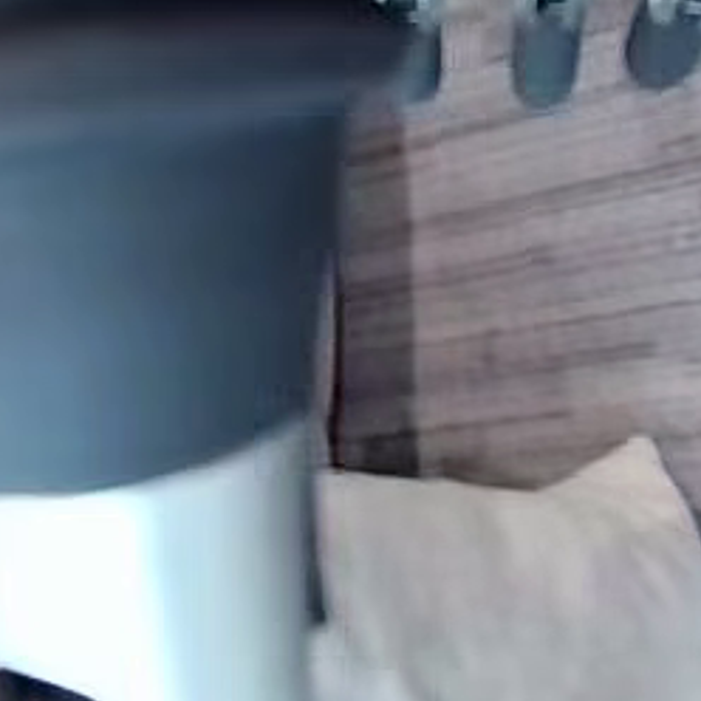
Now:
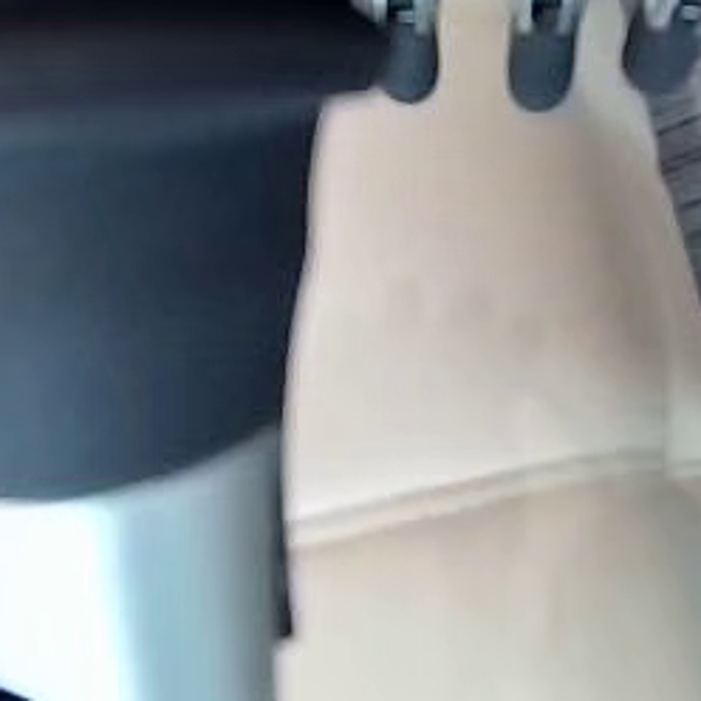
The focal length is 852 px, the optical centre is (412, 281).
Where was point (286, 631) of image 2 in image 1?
on the gripper
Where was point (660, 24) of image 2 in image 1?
on the gripper
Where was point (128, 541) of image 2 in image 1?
on the gripper
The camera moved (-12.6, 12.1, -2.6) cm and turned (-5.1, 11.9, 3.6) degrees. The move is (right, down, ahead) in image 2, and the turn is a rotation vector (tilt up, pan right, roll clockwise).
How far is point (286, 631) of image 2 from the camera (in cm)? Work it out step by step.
Same point in image 1: it moves with the camera, so can't triangulate
Depth by eye ≈ 6.9 cm
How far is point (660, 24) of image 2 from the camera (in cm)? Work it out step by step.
Same point in image 1: it moves with the camera, so can't triangulate
Depth by eye ≈ 15.4 cm
